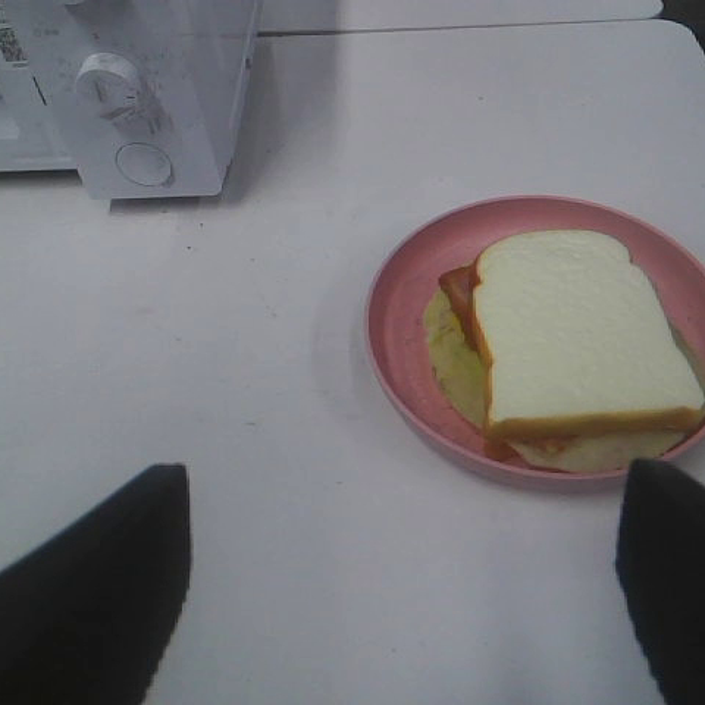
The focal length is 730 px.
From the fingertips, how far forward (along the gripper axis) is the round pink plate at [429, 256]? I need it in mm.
361mm.

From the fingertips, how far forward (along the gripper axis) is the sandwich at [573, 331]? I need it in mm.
261mm.

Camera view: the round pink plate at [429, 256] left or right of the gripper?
Right.

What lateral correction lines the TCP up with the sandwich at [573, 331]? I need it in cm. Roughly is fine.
Right: 10cm.

